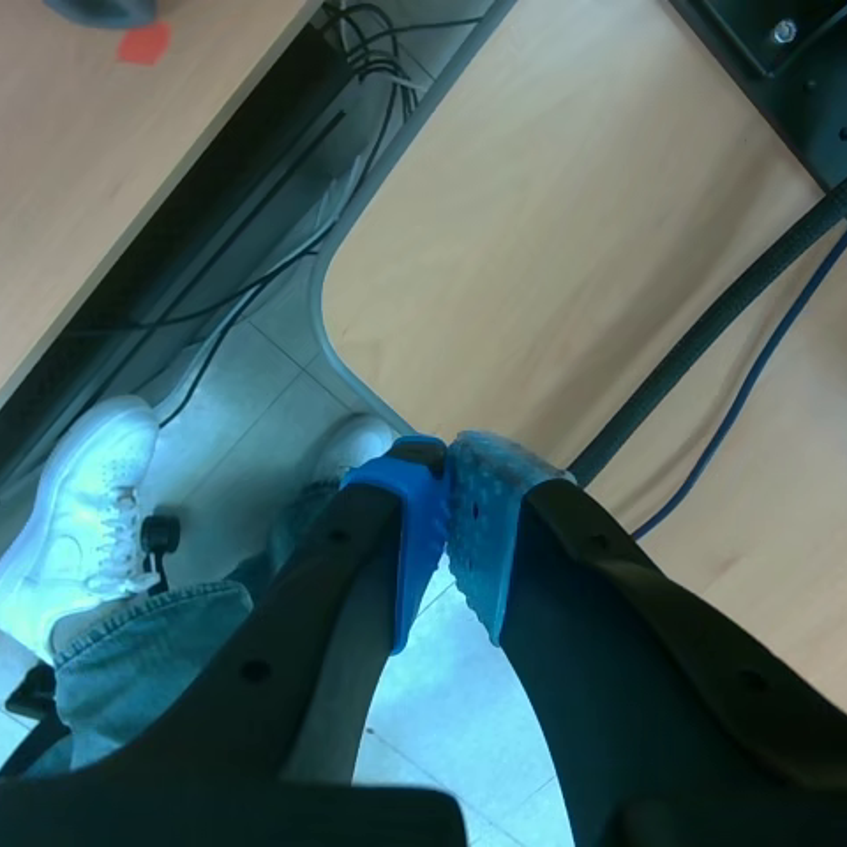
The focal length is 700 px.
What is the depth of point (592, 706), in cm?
8.5
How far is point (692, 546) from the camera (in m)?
0.416
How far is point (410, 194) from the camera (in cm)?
35.6
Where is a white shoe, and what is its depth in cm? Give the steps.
Pixel: (74, 560)
Endpoints: (34, 652), (155, 418)
Apparent size = √((155 − 34)² + (652 − 418)²) = 263 px
True size ≈ 25.3 cm
Depth = focal length × true size ÷ apparent size = 700 × 25.3 ÷ 263 = 67.3 cm
